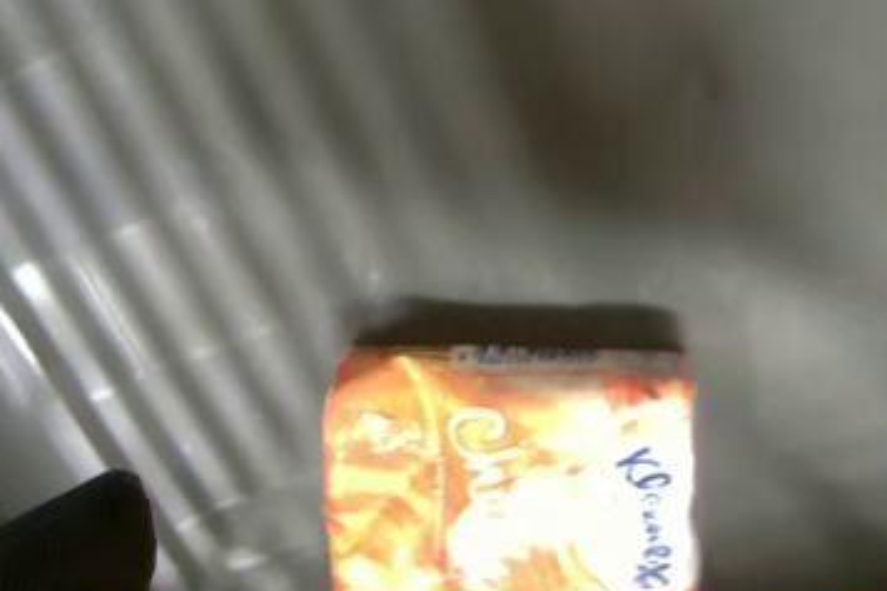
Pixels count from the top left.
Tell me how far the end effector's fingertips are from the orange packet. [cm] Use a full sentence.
The distance separating the orange packet from the fingertips is 6.3 cm.
